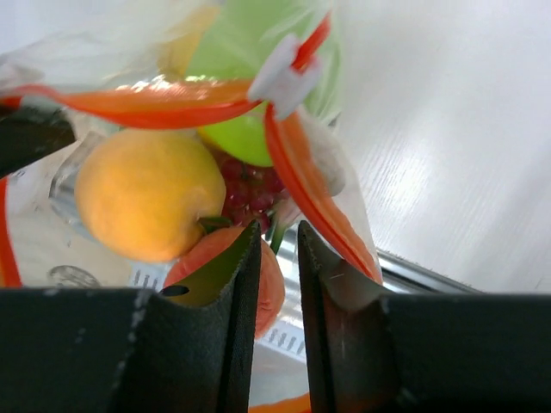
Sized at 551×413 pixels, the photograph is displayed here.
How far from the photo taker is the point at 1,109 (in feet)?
0.368

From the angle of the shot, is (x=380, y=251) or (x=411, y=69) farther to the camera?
(x=380, y=251)

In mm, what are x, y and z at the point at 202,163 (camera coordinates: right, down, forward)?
(-42, -25, 186)

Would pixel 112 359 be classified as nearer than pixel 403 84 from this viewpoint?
Yes

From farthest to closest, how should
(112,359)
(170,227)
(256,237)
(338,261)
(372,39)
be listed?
1. (372,39)
2. (170,227)
3. (256,237)
4. (338,261)
5. (112,359)

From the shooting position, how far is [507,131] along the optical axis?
11.78 inches

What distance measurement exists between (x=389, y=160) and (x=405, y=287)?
0.132 m

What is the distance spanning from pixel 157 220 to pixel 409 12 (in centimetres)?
27.5

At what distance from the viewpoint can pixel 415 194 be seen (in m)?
0.322

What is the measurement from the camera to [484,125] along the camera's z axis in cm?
30.1

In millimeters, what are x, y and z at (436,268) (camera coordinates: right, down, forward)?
(158, 59, 336)

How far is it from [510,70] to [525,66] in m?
0.012

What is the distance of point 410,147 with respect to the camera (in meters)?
0.313

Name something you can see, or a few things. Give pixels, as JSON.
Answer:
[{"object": "white slider", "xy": [283, 76]}]

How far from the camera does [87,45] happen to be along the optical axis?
0.328 m

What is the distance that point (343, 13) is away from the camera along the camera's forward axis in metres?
0.295

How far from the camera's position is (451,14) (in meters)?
0.285

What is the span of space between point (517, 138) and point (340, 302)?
0.312m
